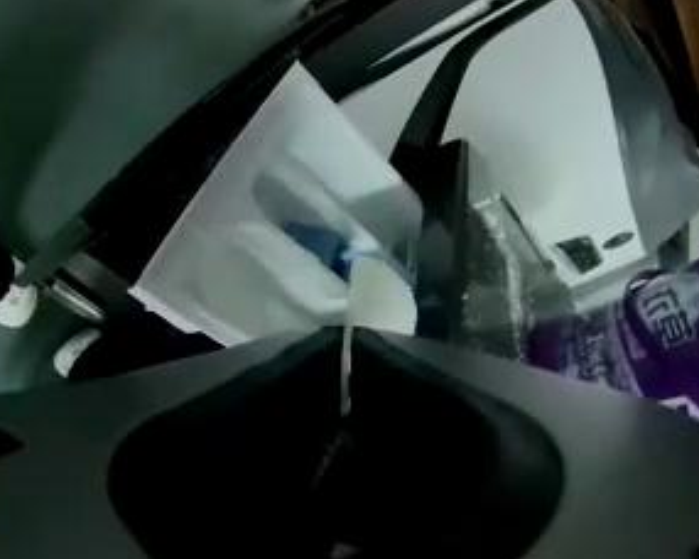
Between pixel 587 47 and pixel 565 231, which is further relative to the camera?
pixel 565 231

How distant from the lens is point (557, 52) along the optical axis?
0.385 metres

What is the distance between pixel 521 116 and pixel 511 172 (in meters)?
0.077

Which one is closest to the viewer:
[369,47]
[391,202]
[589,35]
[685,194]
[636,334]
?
[636,334]

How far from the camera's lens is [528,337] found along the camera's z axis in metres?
0.234

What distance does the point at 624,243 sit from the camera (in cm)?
52.7

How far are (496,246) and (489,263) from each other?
24mm

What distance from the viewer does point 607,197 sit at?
16.75 inches

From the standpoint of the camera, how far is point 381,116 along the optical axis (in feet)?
1.822

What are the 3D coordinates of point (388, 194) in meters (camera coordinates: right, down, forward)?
(0.026, -0.054, 0.237)

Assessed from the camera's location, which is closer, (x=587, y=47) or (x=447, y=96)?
(x=587, y=47)

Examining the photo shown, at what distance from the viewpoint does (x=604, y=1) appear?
38.0 centimetres

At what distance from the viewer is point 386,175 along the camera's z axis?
0.761ft

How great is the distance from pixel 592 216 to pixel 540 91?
0.190 metres

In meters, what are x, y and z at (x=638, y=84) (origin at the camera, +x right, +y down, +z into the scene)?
(0.367, -0.213, 0.342)

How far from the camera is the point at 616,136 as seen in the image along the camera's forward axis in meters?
0.365

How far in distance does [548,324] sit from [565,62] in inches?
14.35
